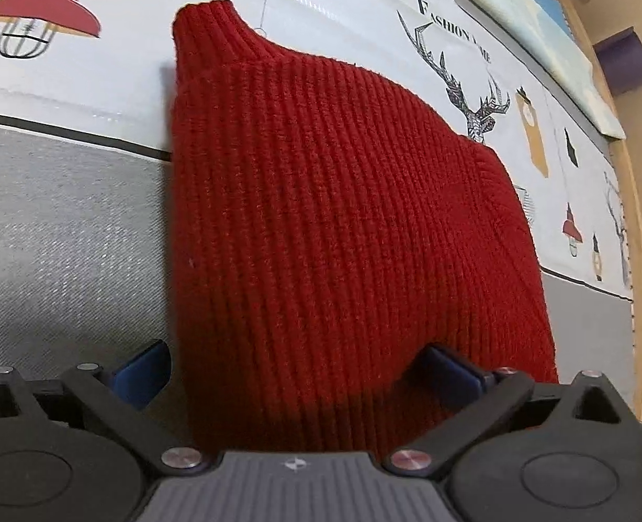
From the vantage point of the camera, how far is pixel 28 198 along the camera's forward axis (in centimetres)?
13.3

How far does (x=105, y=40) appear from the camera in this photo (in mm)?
160

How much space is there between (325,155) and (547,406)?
4.02 inches

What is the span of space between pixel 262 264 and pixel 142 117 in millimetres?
110

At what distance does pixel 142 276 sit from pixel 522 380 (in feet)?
0.495

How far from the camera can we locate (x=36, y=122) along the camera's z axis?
13.7 centimetres

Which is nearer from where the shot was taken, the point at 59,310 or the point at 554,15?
the point at 59,310

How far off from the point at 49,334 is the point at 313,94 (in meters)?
0.143

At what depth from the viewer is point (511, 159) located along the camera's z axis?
37.8cm

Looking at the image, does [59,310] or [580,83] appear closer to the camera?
[59,310]

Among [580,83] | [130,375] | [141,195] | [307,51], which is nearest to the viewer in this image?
[130,375]

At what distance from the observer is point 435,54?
0.330 m

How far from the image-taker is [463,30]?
1.247 feet

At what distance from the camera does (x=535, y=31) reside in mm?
562

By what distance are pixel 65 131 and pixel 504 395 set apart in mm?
196

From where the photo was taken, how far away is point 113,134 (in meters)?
0.159

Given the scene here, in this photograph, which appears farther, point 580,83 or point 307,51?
point 580,83

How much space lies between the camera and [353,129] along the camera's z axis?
135 millimetres

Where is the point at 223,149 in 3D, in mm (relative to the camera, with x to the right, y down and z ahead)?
(-34, -39, 131)

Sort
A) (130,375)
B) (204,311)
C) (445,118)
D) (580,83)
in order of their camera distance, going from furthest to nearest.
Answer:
(580,83)
(445,118)
(204,311)
(130,375)

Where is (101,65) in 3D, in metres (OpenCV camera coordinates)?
(-0.111, -0.100, 0.158)

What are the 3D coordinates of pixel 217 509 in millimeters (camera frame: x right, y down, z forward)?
(-15, 37, 48)

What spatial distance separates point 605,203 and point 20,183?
855mm
